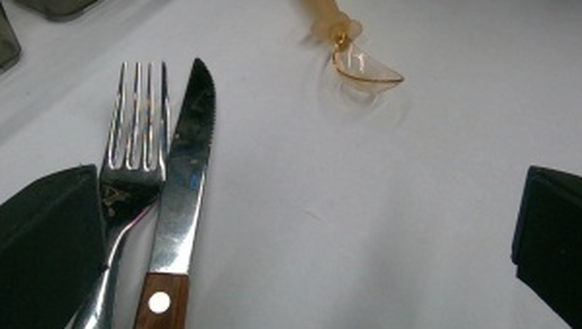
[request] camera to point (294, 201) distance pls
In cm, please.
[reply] 15.6
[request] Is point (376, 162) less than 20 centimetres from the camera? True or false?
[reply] True
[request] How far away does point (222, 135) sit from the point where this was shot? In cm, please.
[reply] 17.0
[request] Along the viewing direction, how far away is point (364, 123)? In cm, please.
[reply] 18.4
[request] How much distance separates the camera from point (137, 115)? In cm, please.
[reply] 17.0
